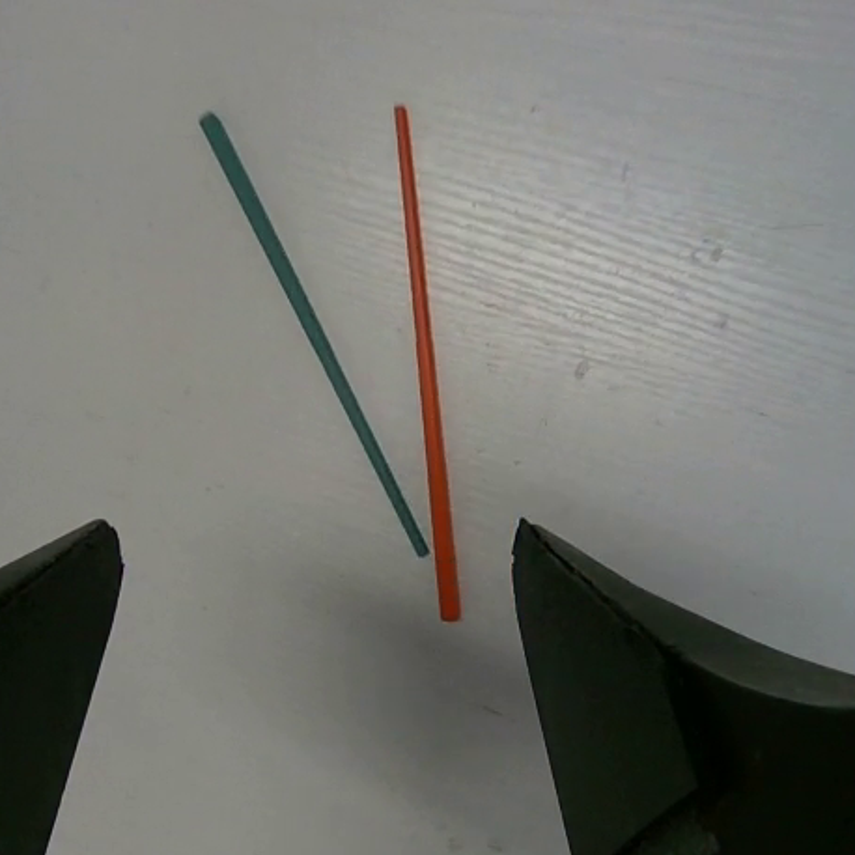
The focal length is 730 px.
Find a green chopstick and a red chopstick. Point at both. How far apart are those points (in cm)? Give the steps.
Green chopstick: at (215, 131), depth ≈ 28.4 cm
Red chopstick: at (426, 359), depth ≈ 26.7 cm
Difference in the image plane ≈ 12.2 cm
Depth difference = 28.4 − 26.7 = 1.7 cm
Total distance = √(difference in the image plane² + depth difference²) = √(12.2² + 1.7²) = 12.3 cm
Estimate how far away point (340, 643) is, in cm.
28.7
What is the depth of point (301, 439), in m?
0.285
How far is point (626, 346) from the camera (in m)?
0.249
